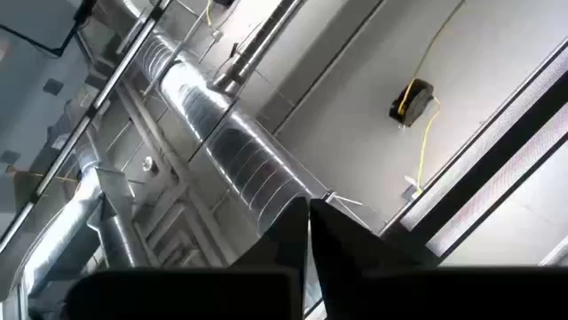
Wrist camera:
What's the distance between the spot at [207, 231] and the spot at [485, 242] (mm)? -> About 1394 mm.
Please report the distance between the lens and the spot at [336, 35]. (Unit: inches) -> About 67.6 in.
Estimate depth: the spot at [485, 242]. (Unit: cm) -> About 109.8 cm.
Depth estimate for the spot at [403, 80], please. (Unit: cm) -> About 152.0 cm.
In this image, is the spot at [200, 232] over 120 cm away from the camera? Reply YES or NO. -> YES.
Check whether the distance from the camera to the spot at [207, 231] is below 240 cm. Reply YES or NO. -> YES.
